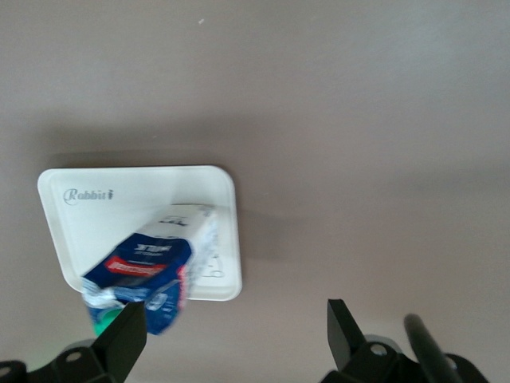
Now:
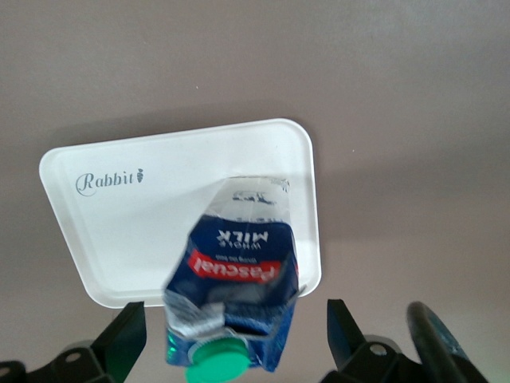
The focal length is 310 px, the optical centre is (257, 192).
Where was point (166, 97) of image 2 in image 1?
[132, 141]
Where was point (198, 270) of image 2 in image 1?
[111, 268]
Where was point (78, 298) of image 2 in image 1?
[57, 281]
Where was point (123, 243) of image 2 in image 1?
[95, 243]
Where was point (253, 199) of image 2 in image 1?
[172, 222]
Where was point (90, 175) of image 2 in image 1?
[74, 190]
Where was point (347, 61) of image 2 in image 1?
[260, 130]
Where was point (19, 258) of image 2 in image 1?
[16, 245]
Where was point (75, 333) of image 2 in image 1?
[53, 308]
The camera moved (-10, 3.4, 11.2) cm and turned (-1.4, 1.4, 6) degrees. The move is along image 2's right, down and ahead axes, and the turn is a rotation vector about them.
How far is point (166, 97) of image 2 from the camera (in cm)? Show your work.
In image 1: (132, 141)
Lens distortion: small
Without the rotation = (132, 141) rotated by (1.4, -1.4, -6) degrees = (117, 147)
Shift in y = 147 − 97 = 50 px
Pixels from centre = 147 − 192 = -45 px
Depth = (focal length × move down − pixels from centre × move ahead) / shift = (310 × 3.4 − (-45) × 11.2) / 50 = (1054 − (-504)) / 50 = 1558 / 50 = 31.2 cm
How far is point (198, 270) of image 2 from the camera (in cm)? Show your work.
In image 1: (111, 268)
Lens distortion: small
Without the rotation = (111, 268) rotated by (1.4, -1.4, -6) degrees = (111, 276)
Shift in x = 111 − 198 = -87 px
Pixels from centre = 111 − 257 = -146 px
Depth = (focal length × move right − pixels from centre × move ahead) / shift = (310 × (-10) − (-146) × 11.2) / (-87) = (-3100 − (-1635.2)) / (-87) = -1464.8 / (-87) = 16.8 cm
